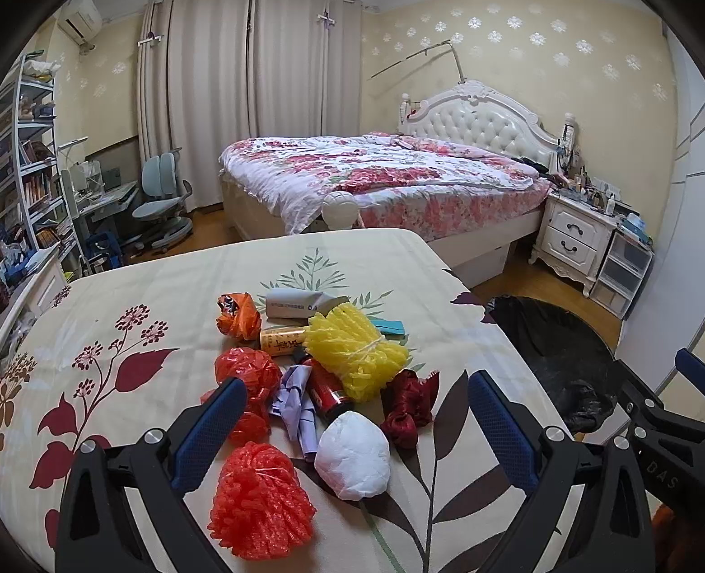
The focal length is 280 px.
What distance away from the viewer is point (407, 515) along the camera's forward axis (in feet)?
0.42

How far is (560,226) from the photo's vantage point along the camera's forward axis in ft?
4.70

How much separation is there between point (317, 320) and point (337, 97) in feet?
11.08

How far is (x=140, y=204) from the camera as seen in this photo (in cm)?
199.7

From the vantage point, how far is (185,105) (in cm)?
187.6

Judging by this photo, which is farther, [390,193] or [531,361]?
[390,193]

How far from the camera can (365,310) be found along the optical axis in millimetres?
301

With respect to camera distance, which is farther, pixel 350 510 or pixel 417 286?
pixel 417 286

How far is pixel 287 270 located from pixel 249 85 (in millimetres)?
2840

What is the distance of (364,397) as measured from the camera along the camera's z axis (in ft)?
0.62

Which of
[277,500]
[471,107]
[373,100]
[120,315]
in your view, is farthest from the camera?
[373,100]

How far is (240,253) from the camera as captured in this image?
1.357 ft

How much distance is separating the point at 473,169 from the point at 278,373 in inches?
57.61

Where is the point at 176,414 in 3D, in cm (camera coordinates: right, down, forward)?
(-14.9, 10.5, 18.0)

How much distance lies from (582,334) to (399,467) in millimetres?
447

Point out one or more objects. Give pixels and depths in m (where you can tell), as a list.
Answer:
- white wad (352, 454): 0.137 m
- grey tube (298, 305): 0.273 m
- yellow foam net (355, 350)
- desk chair (161, 206): 1.796 m
- purple scrap (296, 407): 0.169 m
- red foam net (260, 502)

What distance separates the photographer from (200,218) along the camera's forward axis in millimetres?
2455

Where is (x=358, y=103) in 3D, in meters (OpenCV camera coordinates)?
(0.074, -2.269, 2.889)
